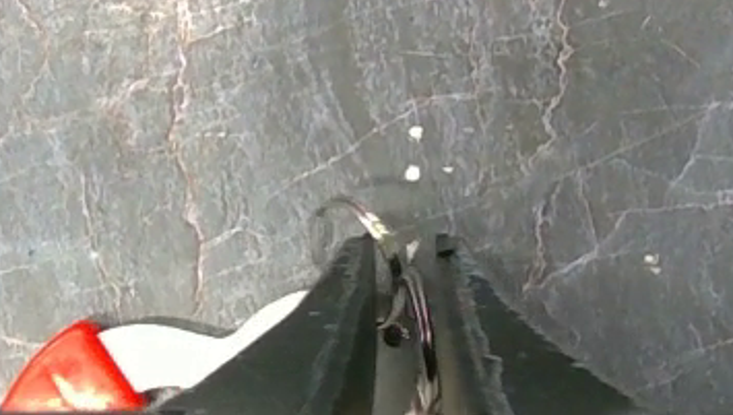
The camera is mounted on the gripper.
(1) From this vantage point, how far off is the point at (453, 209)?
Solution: 160 millimetres
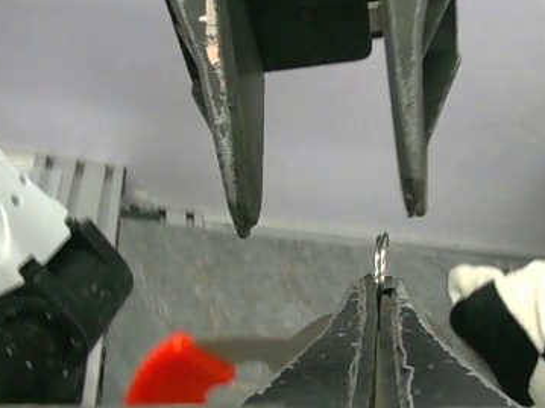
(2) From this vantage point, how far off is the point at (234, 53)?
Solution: 169 millimetres
